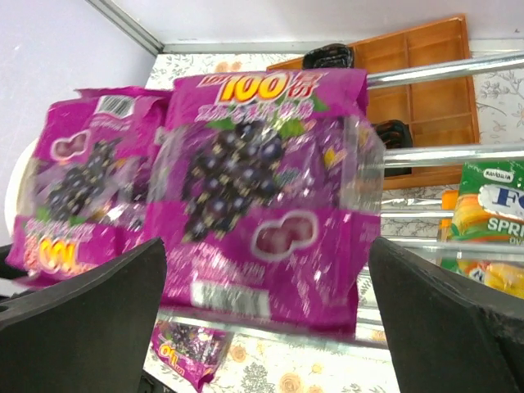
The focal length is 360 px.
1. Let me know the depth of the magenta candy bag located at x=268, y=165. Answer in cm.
19.9 centimeters
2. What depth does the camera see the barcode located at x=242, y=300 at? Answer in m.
0.193 meters
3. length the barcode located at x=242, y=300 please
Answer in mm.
45 millimeters
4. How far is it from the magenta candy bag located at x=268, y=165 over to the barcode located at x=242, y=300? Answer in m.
0.076 meters
